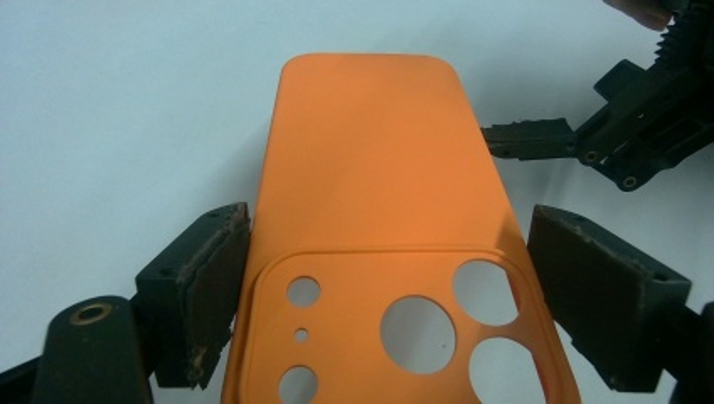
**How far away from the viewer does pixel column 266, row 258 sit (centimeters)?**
Roughly 8.2 cm.

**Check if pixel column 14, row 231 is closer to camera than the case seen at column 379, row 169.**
No.

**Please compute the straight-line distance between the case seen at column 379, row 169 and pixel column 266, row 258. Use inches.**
Roughly 1.5 in.

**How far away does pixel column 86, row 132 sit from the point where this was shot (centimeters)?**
Roughly 20.6 cm.

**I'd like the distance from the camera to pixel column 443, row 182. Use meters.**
Roughly 0.097 m.

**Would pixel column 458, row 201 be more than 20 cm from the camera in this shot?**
No.

